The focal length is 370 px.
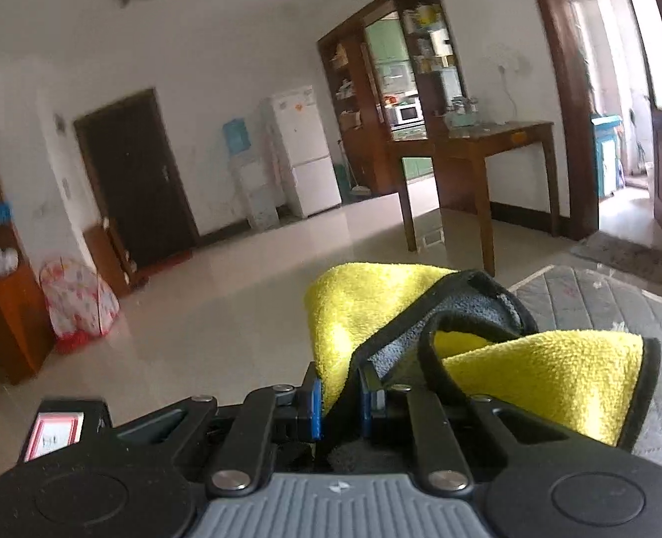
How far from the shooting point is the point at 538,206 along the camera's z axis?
229.1 centimetres

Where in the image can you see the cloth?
(538, 376)

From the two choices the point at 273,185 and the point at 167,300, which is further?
the point at 273,185

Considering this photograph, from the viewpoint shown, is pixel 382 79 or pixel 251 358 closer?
pixel 251 358

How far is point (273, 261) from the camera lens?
10.486 ft

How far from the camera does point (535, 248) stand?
6.950 ft

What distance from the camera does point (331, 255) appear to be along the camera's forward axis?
2.936 m

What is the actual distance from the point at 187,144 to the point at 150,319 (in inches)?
79.67

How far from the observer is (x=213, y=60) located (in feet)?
11.630

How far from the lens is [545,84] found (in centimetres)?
186.2

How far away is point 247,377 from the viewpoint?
5.751 feet

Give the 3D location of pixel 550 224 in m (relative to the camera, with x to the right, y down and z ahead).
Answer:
(1.511, -0.317, 2.234)

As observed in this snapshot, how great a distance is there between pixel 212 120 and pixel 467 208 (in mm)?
2822

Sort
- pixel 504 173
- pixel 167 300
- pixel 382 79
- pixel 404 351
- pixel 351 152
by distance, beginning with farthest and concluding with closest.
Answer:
pixel 351 152 > pixel 382 79 > pixel 167 300 > pixel 504 173 > pixel 404 351

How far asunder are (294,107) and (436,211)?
1.911m

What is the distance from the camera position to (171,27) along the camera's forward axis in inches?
122.28

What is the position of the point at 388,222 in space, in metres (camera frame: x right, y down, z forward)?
(0.519, -0.427, 3.334)

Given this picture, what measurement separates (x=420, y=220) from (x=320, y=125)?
1.702 metres
